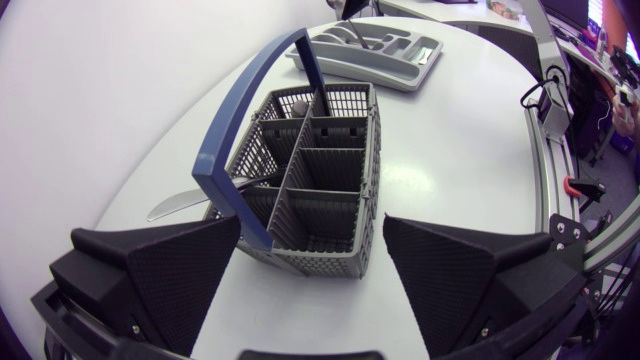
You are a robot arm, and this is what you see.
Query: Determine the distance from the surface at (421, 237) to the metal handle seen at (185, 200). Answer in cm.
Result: 17.4
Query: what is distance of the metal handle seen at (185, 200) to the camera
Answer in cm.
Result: 16.8
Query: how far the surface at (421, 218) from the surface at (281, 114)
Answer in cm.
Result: 24.8
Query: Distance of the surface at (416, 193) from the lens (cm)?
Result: 28.9
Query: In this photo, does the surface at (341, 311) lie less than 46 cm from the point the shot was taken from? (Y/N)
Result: Y
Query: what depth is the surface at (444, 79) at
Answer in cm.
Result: 43.1
